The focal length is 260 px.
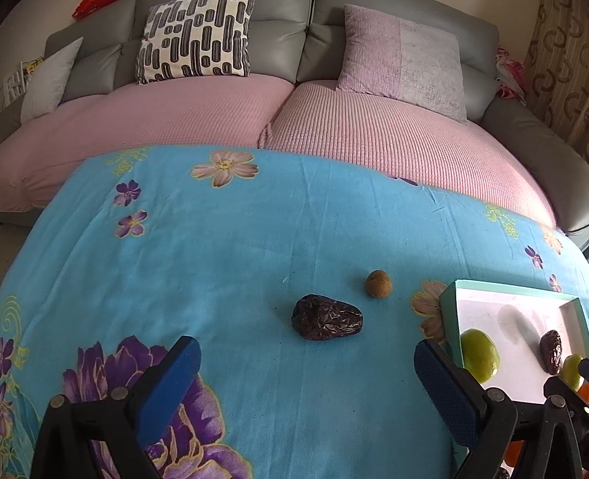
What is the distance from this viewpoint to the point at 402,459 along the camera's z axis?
0.126 meters

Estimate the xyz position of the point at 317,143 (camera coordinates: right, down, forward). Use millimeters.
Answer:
(37, -162, 412)

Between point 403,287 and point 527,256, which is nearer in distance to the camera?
point 403,287

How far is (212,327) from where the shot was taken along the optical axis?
0.189 meters

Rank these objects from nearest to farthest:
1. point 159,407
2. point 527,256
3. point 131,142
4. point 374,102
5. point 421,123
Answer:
point 159,407
point 527,256
point 131,142
point 421,123
point 374,102

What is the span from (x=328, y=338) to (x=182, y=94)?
62.3cm

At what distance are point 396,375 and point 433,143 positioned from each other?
1.480 ft

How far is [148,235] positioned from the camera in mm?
240

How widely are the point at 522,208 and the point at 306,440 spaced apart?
1.905 feet

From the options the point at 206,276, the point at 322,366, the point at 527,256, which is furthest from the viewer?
the point at 527,256

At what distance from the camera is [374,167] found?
39.9 centimetres

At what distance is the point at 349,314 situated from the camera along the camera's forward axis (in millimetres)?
191

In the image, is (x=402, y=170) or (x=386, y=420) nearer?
(x=386, y=420)

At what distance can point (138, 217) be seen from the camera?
254 mm

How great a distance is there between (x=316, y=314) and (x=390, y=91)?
0.652 metres

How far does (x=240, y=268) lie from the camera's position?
22.8 cm

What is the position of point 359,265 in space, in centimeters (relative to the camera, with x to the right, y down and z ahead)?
(6.2, 2.4, 24.2)

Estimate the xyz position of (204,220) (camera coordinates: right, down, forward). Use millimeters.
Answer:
(-94, -20, 258)

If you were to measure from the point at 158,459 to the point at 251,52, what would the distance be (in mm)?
944

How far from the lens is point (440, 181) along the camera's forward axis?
39.6cm

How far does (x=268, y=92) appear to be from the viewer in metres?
0.615

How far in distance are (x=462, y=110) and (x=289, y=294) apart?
29.31 inches

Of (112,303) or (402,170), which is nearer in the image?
(112,303)
